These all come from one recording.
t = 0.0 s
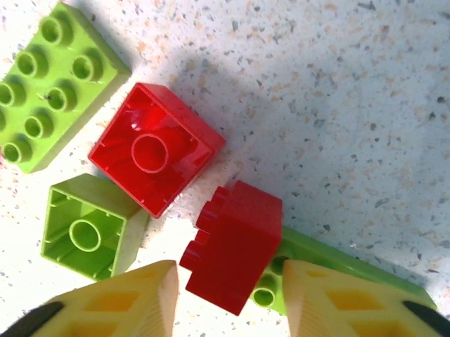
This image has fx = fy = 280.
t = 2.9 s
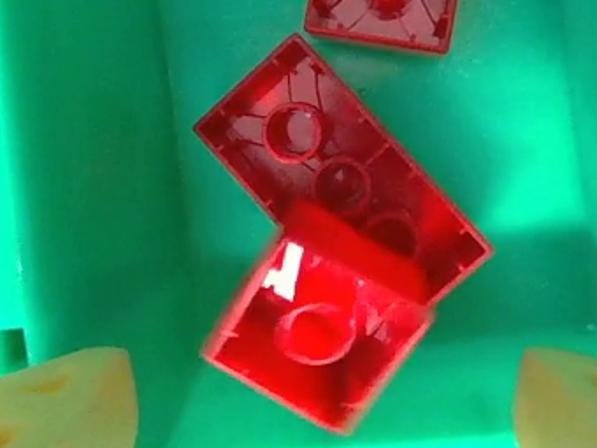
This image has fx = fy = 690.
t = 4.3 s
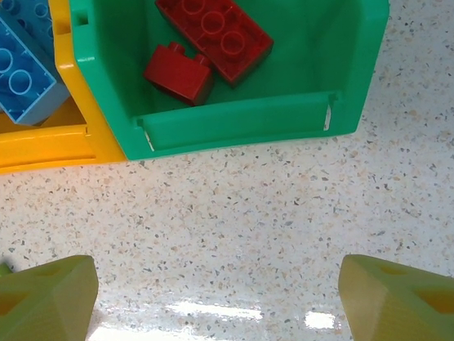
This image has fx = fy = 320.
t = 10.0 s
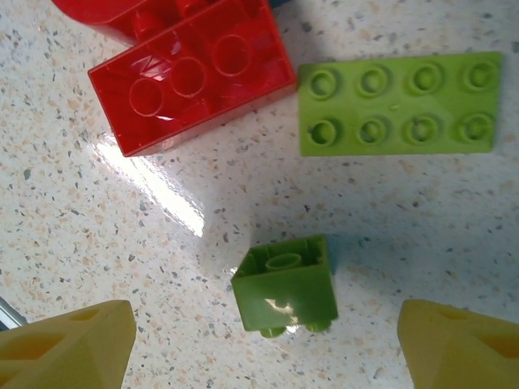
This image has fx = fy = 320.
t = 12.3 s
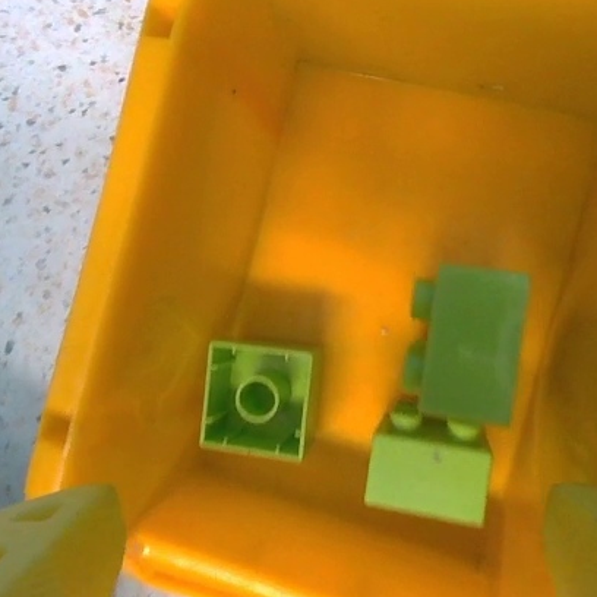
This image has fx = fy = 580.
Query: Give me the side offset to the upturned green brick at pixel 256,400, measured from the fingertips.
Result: 2.2 cm left
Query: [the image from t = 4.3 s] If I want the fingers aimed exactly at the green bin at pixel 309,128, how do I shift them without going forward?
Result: 4.7 cm right and 1.2 cm up
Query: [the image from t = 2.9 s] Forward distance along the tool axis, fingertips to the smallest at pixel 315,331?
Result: about 3.9 cm
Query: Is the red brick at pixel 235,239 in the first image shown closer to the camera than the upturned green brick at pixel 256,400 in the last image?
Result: yes
